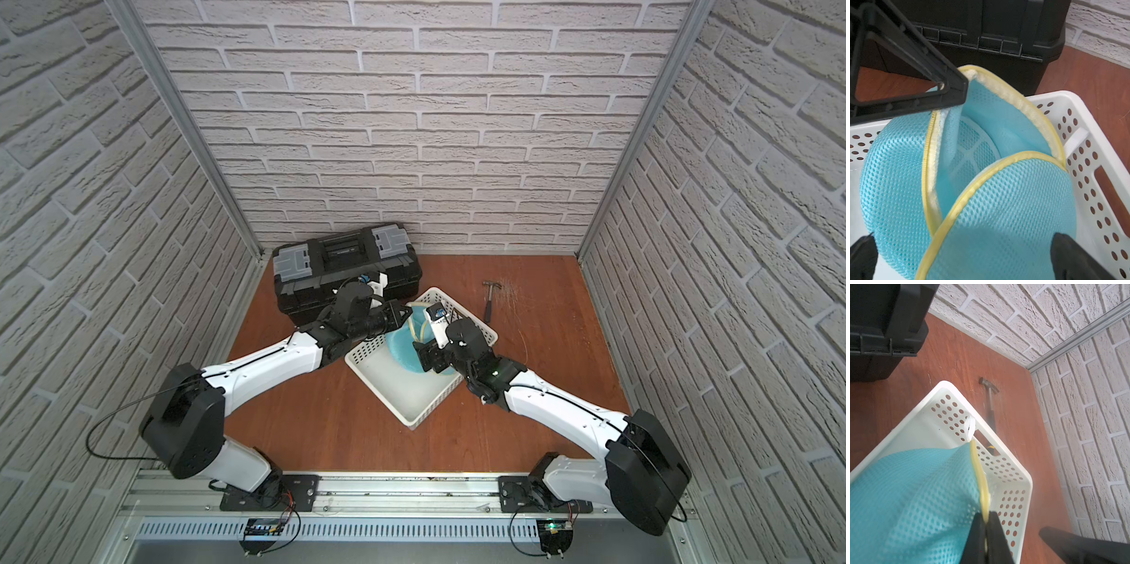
Need depth of the laundry bag at (895,193) from the camera. [centimeters]
Answer: Roughly 13.9 centimeters.
Need depth of the spot at pixel (1046,222) from the camera. [centimeters]
Answer: Roughly 15.2 centimeters.
Need depth of the spot at pixel (1081,220) from the camera. [centimeters]
Answer: Roughly 27.5 centimeters.
Need depth of the spot at pixel (1049,114) from the camera. [centimeters]
Answer: Roughly 29.1 centimeters.
Need depth of the spot at pixel (923,69) from the camera. [centimeters]
Answer: Roughly 11.5 centimeters.
Need depth of the spot at pixel (1083,108) from the camera. [centimeters]
Answer: Roughly 25.9 centimeters.
